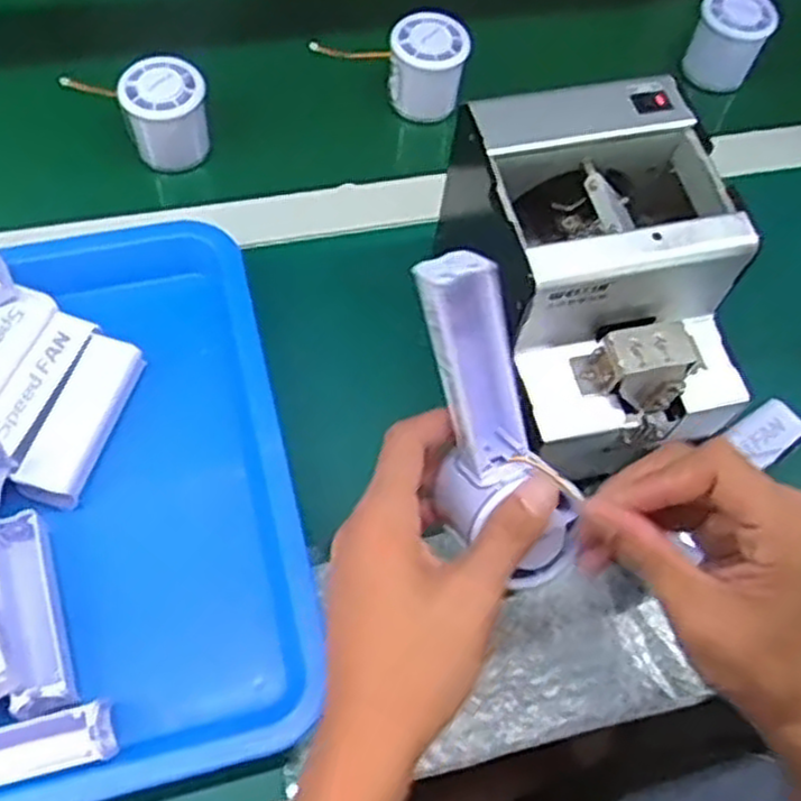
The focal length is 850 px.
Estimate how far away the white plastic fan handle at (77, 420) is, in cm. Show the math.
Edge pixels: (118, 339), (37, 501)
True size ~ 10.6 cm
Size in pixels = sqrt((118 - 37)**2 + (501 - 339)**2) = 181 px
Depth = focal length * true size / size in pixels = 850 * 10.6 / 181 = 49.8 cm
